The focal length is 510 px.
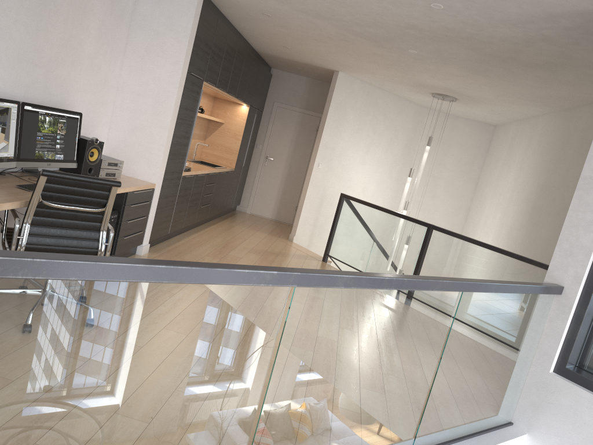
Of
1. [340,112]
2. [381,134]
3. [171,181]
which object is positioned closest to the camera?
[171,181]

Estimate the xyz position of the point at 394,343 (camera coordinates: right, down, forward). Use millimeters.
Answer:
(404, 500, 2128)

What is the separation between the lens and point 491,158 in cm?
878

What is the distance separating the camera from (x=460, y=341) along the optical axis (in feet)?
8.07

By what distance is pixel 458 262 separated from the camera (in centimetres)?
567

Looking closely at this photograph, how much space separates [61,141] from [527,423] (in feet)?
12.7

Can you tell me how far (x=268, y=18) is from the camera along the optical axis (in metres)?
5.48

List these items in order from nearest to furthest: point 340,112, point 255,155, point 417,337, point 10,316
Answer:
point 10,316, point 417,337, point 340,112, point 255,155

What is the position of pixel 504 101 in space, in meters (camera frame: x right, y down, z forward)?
(2.68, -1.56, 6.61)

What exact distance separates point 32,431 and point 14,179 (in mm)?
2773

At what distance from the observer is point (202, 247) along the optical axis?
6230mm

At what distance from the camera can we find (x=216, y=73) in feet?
19.9

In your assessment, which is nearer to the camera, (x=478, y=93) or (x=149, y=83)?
(x=149, y=83)

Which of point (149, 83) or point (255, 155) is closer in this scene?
point (149, 83)

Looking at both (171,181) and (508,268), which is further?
(171,181)

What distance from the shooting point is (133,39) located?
4.99m

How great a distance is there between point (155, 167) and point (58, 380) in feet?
13.2

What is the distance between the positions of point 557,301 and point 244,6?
4.06 meters

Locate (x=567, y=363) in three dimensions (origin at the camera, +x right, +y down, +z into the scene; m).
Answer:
(1.56, 0.81, 2.96)

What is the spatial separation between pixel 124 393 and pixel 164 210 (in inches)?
170

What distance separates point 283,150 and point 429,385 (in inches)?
295

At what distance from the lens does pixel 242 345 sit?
5.33ft

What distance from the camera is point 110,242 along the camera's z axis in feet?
11.0
